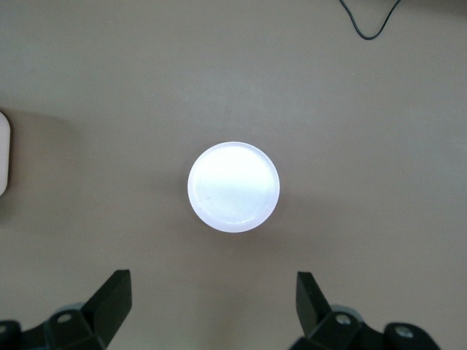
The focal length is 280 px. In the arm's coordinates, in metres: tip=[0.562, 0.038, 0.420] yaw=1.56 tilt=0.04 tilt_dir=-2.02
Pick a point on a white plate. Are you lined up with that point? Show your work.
White plate: at (234, 187)
Going straight down, the gripper lands at: (235, 184)
Gap right in the picture: about -0.002 m
Gap up in the picture: about -0.006 m
Picture right, in the arm's axes = (cos(yaw), sin(yaw)) = (cos(1.56), sin(1.56)) = (0.011, 1.000)
Picture up, in the arm's axes = (-sin(yaw), cos(yaw)) = (-1.000, 0.011)
Move = gap right * picture right + gap up * picture up = -0.002 * (0.011, 1.000) + (-0.006) * (-1.000, 0.011) = (0.006, -0.002) m
Goal = tip + move = (0.562, 0.038) + (0.006, -0.002) = (0.568, 0.036) m
Length of the move = sqrt(0.006^2 + (-0.002)^2) = 0.006 m
Lined up (within 0.02 m)? 0.006 < 0.02, so yes
